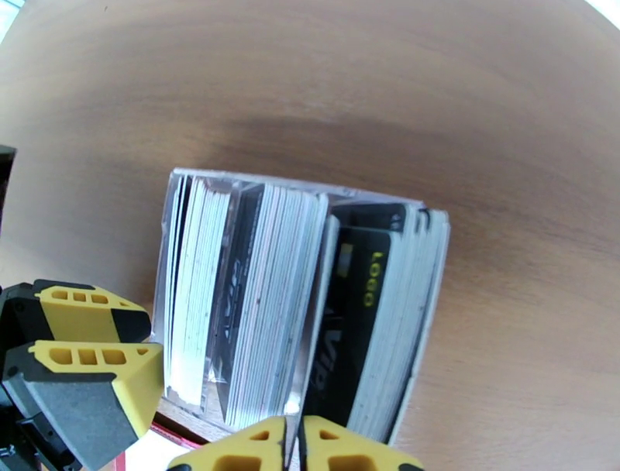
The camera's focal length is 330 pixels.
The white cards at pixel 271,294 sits 10.2 cm from the camera.
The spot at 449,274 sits 15.5 cm from the camera.
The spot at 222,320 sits 11.2 cm from the camera.
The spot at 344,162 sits 15.9 cm from the camera.
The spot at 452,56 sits 14.6 cm from the camera.
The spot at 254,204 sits 10.4 cm from the camera.
